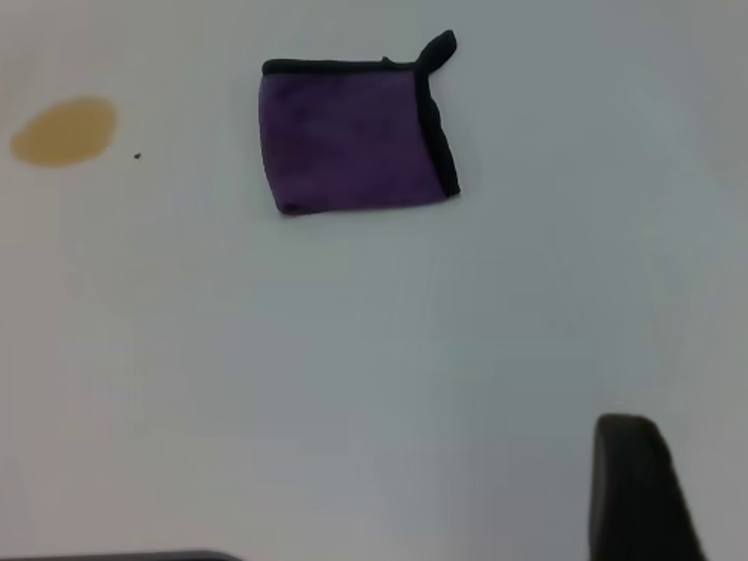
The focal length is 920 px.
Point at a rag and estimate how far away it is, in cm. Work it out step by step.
Position in the image: (355, 141)
Edges: (261, 131), (440, 118)
Size in pixels = sqrt((440 - 261)^2 + (131 - 118)^2) = 179 px
Actual size ≈ 11.4 cm
Depth = focal length * actual size / size in pixels = 920 * 11.4 / 179 = 58.6 cm
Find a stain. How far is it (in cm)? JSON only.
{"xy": [65, 132], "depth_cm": 59.5}
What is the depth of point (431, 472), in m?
0.476
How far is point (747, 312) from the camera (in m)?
0.524
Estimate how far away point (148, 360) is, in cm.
51.0
